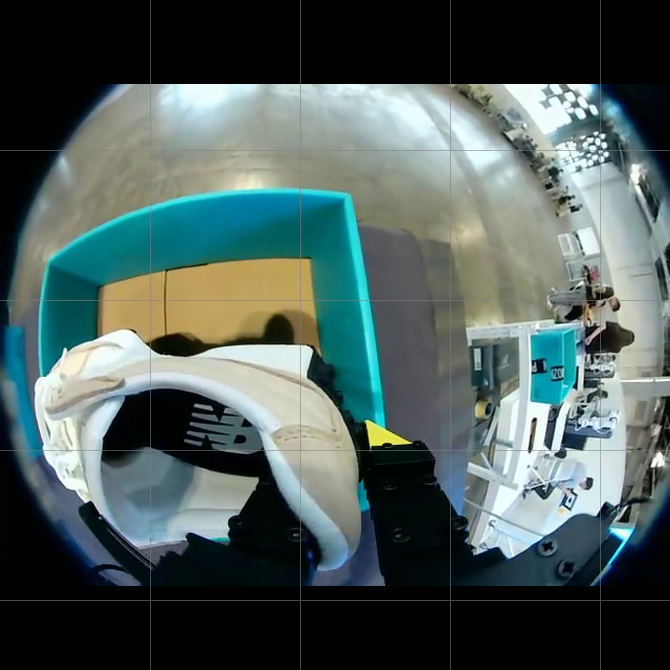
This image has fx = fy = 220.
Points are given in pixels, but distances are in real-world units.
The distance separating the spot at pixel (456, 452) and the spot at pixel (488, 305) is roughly 177.1 centimetres.
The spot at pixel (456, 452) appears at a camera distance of 41.0 centimetres.
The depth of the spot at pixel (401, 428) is 34.7 centimetres.
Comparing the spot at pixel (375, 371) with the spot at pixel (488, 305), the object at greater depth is the spot at pixel (488, 305).
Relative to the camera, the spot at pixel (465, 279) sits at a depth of 160.1 centimetres.
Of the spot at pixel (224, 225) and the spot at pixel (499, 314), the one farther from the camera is the spot at pixel (499, 314).
